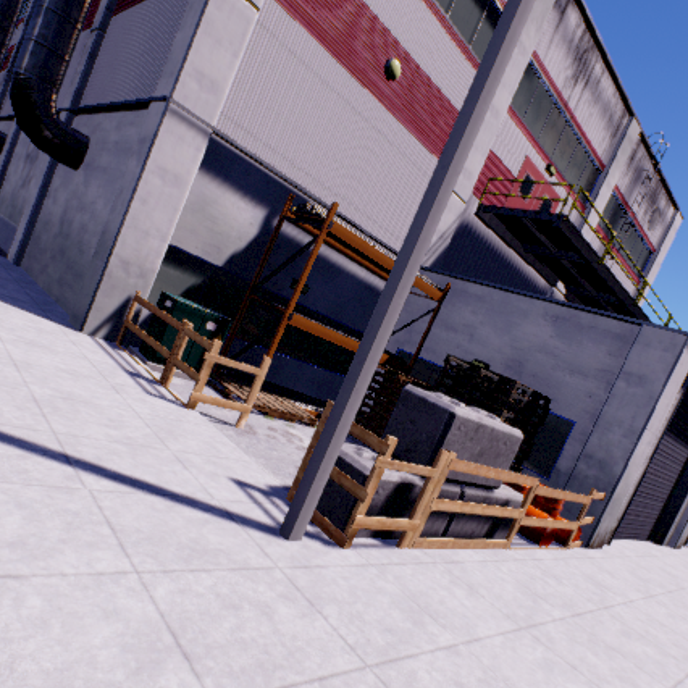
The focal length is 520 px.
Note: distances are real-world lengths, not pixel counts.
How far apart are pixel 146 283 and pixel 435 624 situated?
9.38 meters

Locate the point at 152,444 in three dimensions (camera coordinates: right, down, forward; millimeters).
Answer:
(-2247, 1234, 6239)

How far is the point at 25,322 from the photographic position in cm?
991

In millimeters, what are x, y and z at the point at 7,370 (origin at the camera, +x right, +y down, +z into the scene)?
(-4190, 386, 6844)

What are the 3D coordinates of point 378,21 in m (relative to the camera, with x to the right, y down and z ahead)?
(0.92, -7.69, 13.39)

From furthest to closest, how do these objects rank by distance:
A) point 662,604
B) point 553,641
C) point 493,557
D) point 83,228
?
point 83,228, point 662,604, point 493,557, point 553,641

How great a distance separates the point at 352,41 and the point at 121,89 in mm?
5926

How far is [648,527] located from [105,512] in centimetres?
1566

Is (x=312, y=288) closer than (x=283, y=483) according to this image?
No

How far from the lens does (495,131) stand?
54.3 feet

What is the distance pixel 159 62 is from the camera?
1266 cm

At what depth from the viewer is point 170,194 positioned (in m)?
11.3

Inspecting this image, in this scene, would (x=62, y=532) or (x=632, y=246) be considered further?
(x=632, y=246)

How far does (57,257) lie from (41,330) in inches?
212

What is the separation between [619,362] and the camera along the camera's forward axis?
36.2ft

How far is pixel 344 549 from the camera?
5.35 metres

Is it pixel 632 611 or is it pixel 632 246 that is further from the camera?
pixel 632 246

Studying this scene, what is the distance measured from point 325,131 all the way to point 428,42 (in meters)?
4.03

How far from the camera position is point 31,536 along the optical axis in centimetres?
358

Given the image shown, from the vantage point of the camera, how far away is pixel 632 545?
42.6 ft

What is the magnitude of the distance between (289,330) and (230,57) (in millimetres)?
6241

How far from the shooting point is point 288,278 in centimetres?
1375

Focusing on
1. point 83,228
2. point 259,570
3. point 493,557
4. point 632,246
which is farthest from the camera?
point 632,246
